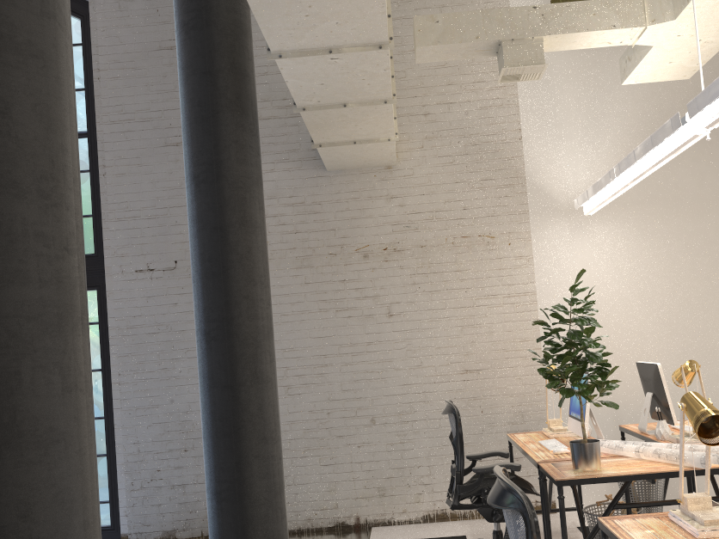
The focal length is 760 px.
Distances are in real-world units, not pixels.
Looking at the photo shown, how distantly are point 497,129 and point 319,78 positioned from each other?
2587mm

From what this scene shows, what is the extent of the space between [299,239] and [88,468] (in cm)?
444

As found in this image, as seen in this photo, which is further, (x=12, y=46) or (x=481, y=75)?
(x=481, y=75)

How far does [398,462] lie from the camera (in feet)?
20.6

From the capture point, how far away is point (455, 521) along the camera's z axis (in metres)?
6.17

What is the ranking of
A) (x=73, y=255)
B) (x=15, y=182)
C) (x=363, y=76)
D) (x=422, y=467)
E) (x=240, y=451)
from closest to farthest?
1. (x=15, y=182)
2. (x=73, y=255)
3. (x=363, y=76)
4. (x=240, y=451)
5. (x=422, y=467)

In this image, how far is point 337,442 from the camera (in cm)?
631

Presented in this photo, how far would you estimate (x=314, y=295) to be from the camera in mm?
6438

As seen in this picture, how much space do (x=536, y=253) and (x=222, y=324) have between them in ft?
9.09

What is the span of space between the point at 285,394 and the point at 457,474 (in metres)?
2.10

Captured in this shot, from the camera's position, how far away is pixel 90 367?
2254 millimetres

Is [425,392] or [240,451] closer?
[240,451]

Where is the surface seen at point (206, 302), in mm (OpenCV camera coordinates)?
(-1006, 217, 5073)

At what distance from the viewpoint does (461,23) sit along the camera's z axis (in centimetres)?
419

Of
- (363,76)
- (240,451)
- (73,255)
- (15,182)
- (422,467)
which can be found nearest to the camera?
(15,182)

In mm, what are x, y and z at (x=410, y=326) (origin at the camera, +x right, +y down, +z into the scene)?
(429, 476, 6363)

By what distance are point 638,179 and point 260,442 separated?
2.95m

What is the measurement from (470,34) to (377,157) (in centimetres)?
209

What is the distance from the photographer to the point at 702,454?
146 inches

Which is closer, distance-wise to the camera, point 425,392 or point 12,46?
point 12,46

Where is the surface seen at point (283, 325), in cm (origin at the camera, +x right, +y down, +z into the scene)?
(-64, 47, 643)

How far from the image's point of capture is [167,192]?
6605mm

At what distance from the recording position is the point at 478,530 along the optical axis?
5803 mm
